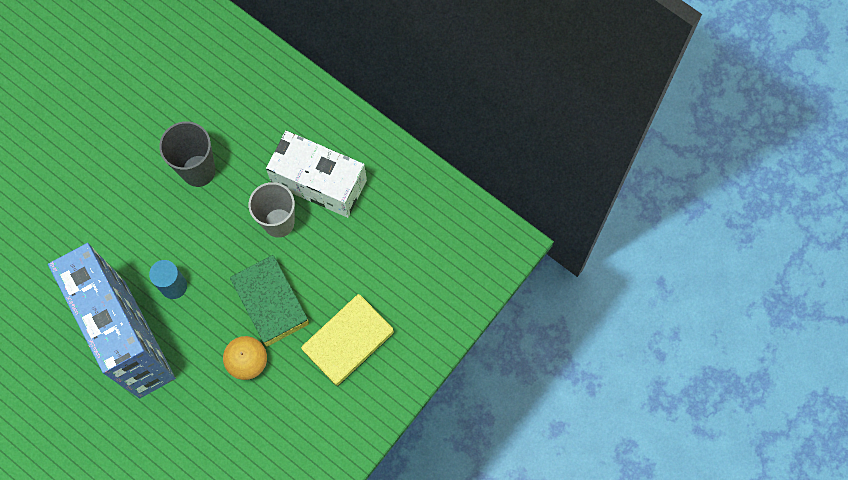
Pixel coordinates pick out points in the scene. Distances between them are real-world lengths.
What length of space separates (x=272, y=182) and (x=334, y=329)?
0.23 m

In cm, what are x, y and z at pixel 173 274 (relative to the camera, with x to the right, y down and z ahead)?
(-35.5, 4.9, 178.0)

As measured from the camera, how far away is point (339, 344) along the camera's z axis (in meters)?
1.80

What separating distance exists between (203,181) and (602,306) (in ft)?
3.56

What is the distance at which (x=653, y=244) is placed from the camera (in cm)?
269.9

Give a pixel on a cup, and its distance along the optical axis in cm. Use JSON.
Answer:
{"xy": [188, 152], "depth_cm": 188.5}

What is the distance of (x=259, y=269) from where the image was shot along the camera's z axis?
5.980 feet

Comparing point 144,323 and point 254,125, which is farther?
point 254,125

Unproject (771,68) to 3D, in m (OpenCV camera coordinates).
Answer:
(0.778, -0.384, 2.810)

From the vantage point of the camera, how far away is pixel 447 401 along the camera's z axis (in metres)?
2.61

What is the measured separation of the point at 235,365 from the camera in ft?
5.79

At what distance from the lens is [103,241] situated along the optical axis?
1.87m

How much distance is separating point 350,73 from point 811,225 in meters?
1.04

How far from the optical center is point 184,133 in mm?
1831

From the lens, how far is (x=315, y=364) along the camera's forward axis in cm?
181.4

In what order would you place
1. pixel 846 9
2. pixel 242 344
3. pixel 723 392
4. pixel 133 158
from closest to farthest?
pixel 242 344, pixel 133 158, pixel 723 392, pixel 846 9

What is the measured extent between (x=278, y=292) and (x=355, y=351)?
0.14m

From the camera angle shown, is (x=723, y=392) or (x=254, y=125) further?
(x=723, y=392)

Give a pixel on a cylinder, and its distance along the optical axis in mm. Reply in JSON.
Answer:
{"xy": [168, 279], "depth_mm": 1778}
